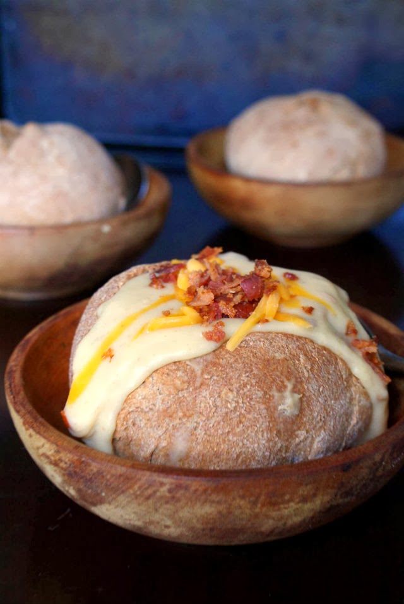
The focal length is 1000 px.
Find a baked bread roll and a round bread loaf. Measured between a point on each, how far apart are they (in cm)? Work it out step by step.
Baked bread roll: pixel (222, 366), depth ~ 37.8 cm
Round bread loaf: pixel (237, 403), depth ~ 37.3 cm
Difference across the image ~ 1.4 cm
Depth difference = 37.8 - 37.3 = 0.5 cm
Total distance = sqrt(difference across the image**2 + depth difference**2) = sqrt(1.4**2 + 0.5**2) = 1.5 cm
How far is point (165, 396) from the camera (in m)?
0.38
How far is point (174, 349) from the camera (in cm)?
37.9
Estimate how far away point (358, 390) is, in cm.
40.0
